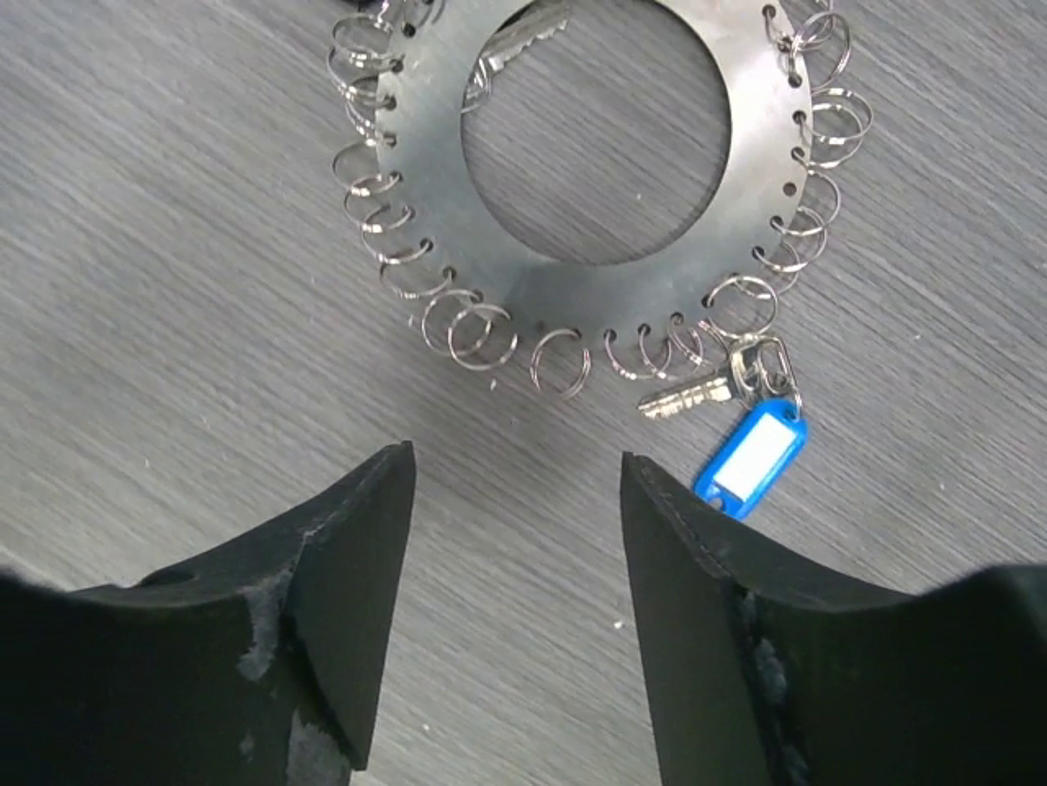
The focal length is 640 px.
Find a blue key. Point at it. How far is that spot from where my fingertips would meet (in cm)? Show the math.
Where the fingertips would meet: pixel (513, 470), depth ≈ 14.9 cm
Blue key: pixel (769, 438), depth ≈ 21.5 cm
Forward = object depth − fingertip depth = 21.5 − 14.9 = 6.6 cm
Right of the fingertips ≈ 8.5 cm
Down from the fingertips ≈ -0.3 cm
Total distance = √(forward² + right² + down²) = √(6.6² + 8.5² + (-0.3)²) = 10.8 cm
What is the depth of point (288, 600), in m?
0.075
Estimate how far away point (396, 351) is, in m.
0.214
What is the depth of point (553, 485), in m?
0.219
